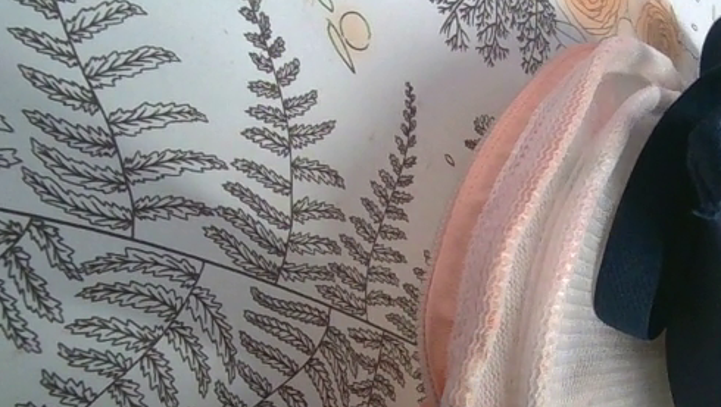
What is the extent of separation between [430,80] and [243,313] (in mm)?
63

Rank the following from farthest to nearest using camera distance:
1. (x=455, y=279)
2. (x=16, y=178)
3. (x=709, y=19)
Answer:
(x=709, y=19)
(x=455, y=279)
(x=16, y=178)

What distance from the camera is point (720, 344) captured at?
4.80 inches

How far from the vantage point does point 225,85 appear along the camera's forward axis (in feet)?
0.352

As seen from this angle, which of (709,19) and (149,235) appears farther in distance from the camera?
(709,19)

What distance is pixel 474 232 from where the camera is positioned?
0.359ft

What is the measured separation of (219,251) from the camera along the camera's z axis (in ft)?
0.342

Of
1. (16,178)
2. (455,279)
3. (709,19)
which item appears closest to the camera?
(16,178)

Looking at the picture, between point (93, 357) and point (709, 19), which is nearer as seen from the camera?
point (93, 357)

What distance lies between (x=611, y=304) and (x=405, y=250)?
1.68 inches

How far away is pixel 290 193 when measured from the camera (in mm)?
113

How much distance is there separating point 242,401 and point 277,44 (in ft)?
0.198

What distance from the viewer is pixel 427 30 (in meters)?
0.136

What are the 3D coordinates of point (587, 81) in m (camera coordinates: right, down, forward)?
(0.044, -0.024, 0.120)

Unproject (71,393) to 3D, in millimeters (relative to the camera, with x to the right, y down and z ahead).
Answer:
(-39, 26, 90)

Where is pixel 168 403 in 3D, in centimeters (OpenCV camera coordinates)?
(-2.8, 3.0, 9.7)

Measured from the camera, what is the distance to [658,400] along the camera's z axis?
0.141m

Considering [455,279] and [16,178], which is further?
[455,279]

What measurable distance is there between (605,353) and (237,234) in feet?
0.252

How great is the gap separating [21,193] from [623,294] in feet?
0.342

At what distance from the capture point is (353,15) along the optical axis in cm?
12.4

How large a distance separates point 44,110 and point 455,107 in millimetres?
79

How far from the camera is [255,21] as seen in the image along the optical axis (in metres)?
0.112
